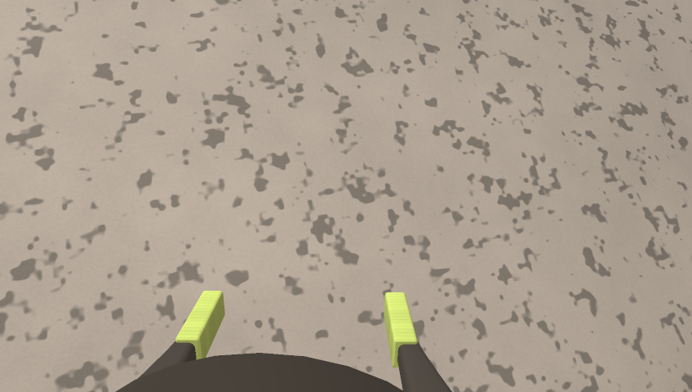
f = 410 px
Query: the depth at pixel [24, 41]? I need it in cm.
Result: 14.6 centimetres.
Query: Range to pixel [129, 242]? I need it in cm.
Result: 13.0 centimetres.
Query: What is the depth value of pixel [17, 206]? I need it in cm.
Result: 12.7 centimetres.
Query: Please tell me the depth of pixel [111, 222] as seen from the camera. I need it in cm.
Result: 13.1 centimetres.
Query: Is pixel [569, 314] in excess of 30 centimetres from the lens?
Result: Nope.
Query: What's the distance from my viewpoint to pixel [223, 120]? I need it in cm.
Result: 15.0 centimetres.
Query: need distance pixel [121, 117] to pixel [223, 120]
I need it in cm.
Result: 3.4 centimetres.
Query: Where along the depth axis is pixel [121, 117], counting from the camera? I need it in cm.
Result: 14.3 centimetres.
